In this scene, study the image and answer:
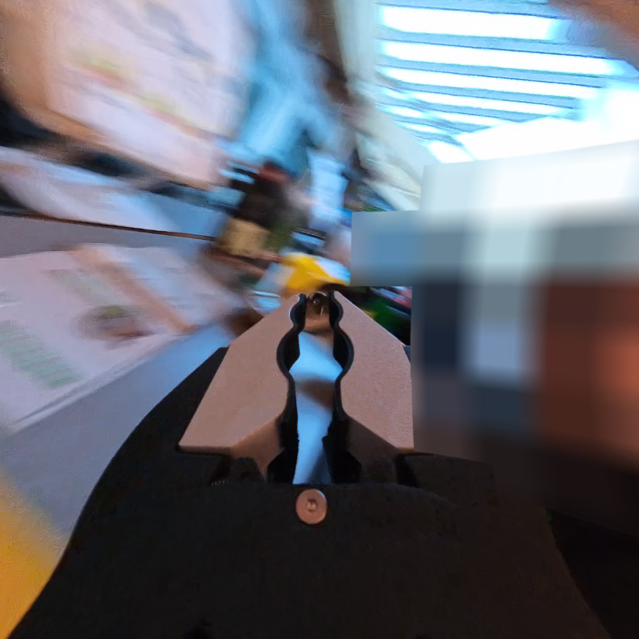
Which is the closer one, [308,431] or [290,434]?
[290,434]

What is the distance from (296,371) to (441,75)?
6.115 metres

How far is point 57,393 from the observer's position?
232 millimetres

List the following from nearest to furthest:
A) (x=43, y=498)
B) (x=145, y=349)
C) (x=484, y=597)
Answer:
(x=484, y=597), (x=43, y=498), (x=145, y=349)

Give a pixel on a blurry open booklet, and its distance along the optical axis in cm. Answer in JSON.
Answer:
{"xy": [86, 321], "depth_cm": 29.9}

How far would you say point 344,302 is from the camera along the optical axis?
0.123 meters

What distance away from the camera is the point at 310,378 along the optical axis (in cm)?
53.2

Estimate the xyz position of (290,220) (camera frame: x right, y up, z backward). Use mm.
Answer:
(-75, 255, -690)

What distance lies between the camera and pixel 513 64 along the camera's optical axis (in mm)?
3571

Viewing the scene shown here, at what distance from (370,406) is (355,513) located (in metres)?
0.028

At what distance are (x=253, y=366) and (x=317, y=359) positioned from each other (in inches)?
20.98

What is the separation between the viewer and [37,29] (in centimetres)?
28.4

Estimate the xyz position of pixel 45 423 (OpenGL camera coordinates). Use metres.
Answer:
(-0.218, -0.082, -0.213)

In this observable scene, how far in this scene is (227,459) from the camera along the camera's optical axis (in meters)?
0.063

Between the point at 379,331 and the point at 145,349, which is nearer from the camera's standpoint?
the point at 379,331

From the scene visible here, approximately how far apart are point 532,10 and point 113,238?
4840 mm

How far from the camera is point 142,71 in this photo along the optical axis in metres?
0.382

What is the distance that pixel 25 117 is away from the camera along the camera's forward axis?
1.214 m
